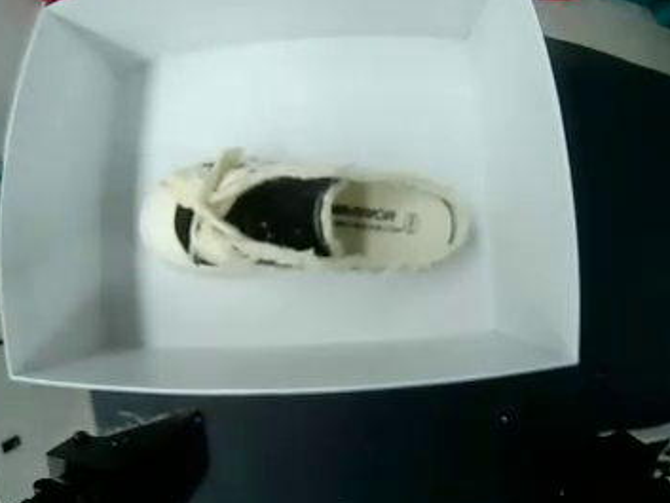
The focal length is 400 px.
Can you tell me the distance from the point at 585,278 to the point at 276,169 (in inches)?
11.97

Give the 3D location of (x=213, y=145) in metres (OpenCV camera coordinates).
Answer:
(-0.113, -0.100, 0.353)

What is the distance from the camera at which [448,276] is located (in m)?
0.340

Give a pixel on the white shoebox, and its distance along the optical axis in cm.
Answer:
(74, 190), 30.5 cm

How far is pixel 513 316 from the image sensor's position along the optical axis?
11.55 inches

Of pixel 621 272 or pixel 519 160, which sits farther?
pixel 621 272

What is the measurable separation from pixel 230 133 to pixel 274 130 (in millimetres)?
41

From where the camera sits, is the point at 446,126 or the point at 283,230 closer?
the point at 283,230

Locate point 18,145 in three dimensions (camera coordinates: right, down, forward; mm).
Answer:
(-238, -84, 224)

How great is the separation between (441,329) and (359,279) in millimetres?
84

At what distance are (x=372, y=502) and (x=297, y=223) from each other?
0.271 metres

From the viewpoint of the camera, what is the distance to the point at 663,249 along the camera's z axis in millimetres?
337

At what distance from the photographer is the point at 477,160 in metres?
0.345

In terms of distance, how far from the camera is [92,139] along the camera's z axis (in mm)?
329

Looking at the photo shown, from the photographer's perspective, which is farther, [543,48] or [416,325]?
[416,325]

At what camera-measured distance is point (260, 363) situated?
27.4cm

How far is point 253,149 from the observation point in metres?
0.352

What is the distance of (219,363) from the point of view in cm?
27.7
